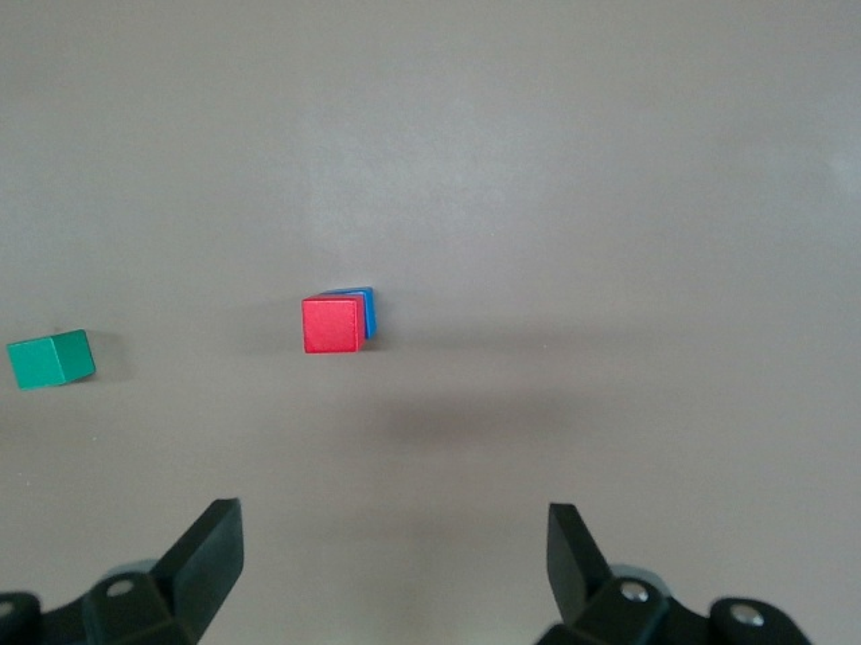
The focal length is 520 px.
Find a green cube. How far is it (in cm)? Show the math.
Location: (53, 358)
Opposite edges: (47, 336), (57, 386)
Size in the image = sqrt((57 - 47)^2 + (386 - 336)^2) = 51 px
Real size ≈ 5.2 cm
Distance = focal length * real size / size in the image = 520 * 5.2 / 51 = 53.0 cm
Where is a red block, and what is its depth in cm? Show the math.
Location: (330, 324)
Opposite edges: (303, 325), (364, 323)
Size in the image = sqrt((364 - 303)^2 + (325 - 323)^2) = 61 px
Real size ≈ 5.4 cm
Distance = focal length * real size / size in the image = 520 * 5.4 / 61 = 46.0 cm
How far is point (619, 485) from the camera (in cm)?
58.7
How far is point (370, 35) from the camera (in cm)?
51.8
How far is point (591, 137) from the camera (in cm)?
53.1
